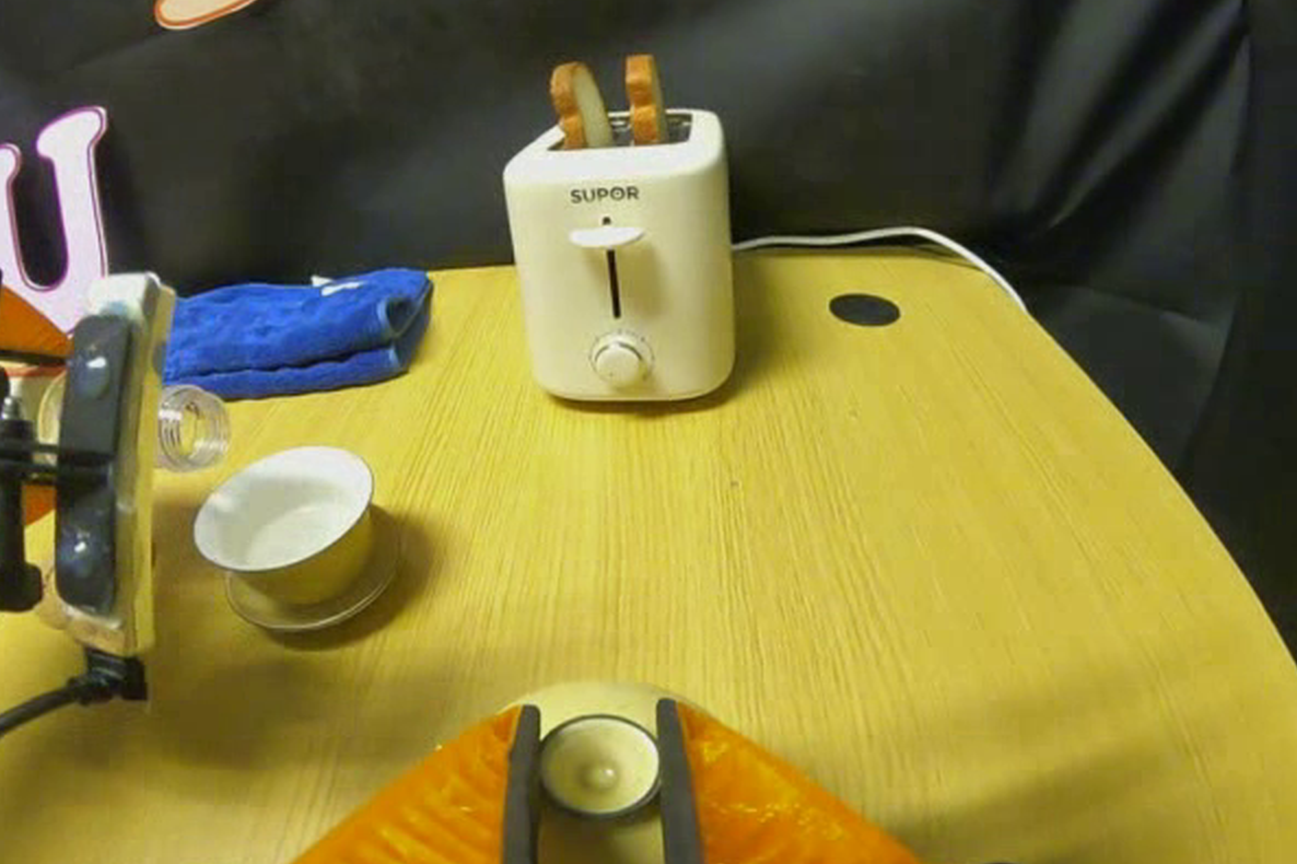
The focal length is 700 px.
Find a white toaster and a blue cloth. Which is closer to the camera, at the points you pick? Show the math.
White toaster: pixel (624, 252), depth: about 36.4 cm
Blue cloth: pixel (274, 340), depth: about 50.4 cm
Depths: 36.4 < 50.4
Closer: white toaster
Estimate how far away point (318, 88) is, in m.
0.550
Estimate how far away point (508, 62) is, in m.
0.533
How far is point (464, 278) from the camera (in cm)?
65.4
